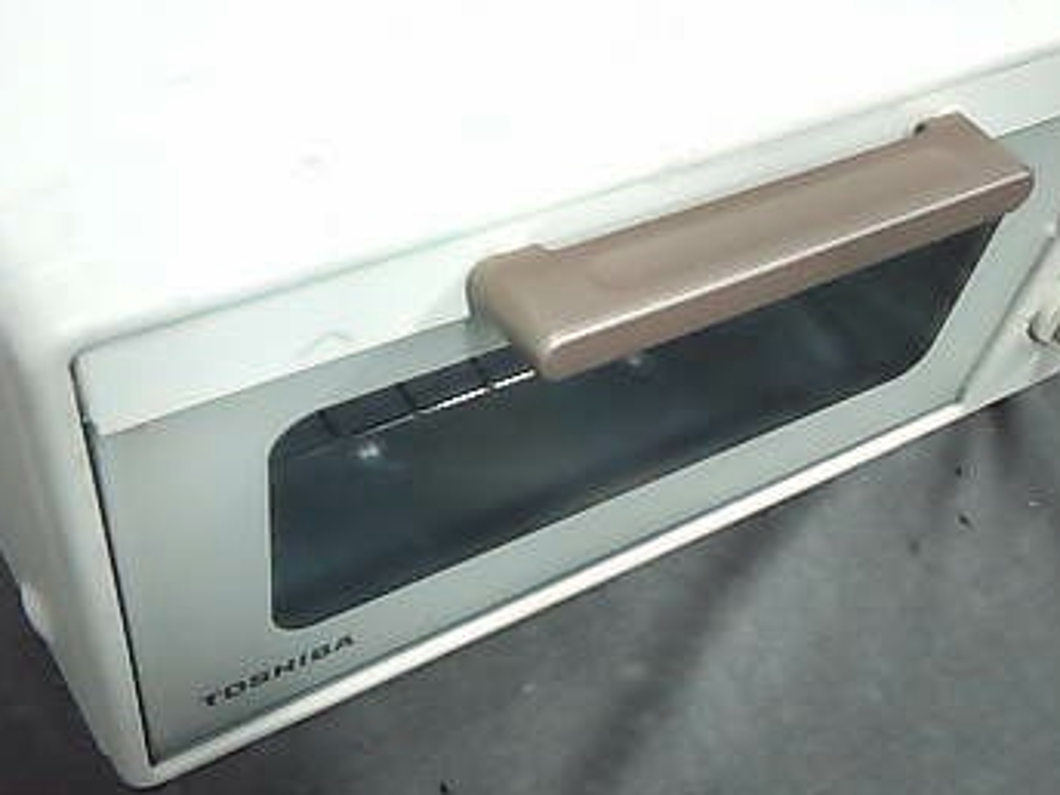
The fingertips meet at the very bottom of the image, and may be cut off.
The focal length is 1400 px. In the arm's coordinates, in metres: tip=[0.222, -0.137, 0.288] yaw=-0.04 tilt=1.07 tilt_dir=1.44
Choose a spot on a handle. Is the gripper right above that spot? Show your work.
Handle: at (602, 300)
Going straight down, the gripper lands: below the picture
Offset right in the picture ≈ -0.005 m
Offset up in the picture ≈ 0.144 m
Picture right, in the arm's axes = (cos(yaw), sin(yaw)) = (cos(-0.04), sin(-0.04)) = (0.999, -0.040)
Picture up, in the arm's axes = (-sin(yaw), cos(yaw)) = (0.040, 0.999)
Move = offset right * picture right + offset up * picture up = -0.005 * (0.999, -0.040) + 0.144 * (0.040, 0.999) = (0.001, 0.144) m
Goal = tip + move = (0.222, -0.137) + (0.001, 0.144) = (0.223, 0.007) m
Distance to move = sqrt(0.001^2 + 0.144^2) = 0.144 m
Lined up (within 0.02 m)? 0.144 >= 0.02, so no
